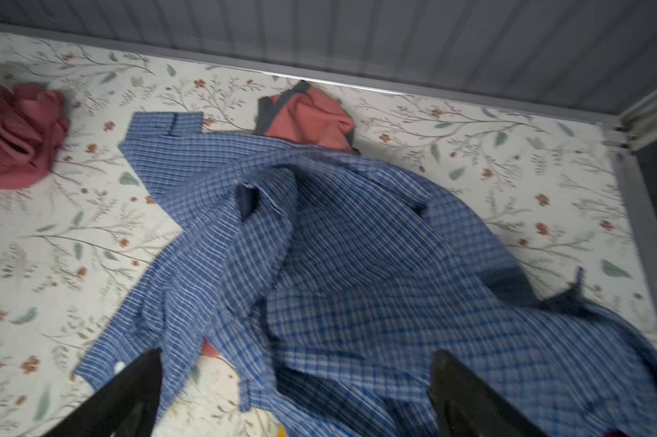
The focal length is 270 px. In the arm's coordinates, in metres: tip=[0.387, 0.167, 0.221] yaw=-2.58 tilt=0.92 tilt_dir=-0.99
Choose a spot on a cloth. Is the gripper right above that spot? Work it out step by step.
Cloth: at (334, 270)
Spot straight below the gripper: (298, 358)
Error right in the image ≈ 0.026 m
Error up in the image ≈ 0.055 m
Image right, in the arm's axes = (cos(yaw), sin(yaw)) = (cos(-2.58), sin(-2.58)) = (-0.846, -0.533)
Image up, in the arm's axes = (-sin(yaw), cos(yaw)) = (0.533, -0.846)
Move = error right × image right + error up × image up = 0.026 × (-0.846, -0.533) + 0.055 × (0.533, -0.846) = (0.007, -0.060) m
New position = tip + move = (0.387, 0.167) + (0.007, -0.060) = (0.394, 0.107) m
Distance to move = √(0.007² + (-0.060)²) = 0.060 m
Lined up (within 0.02 m)? 0.060 ≥ 0.02, so no
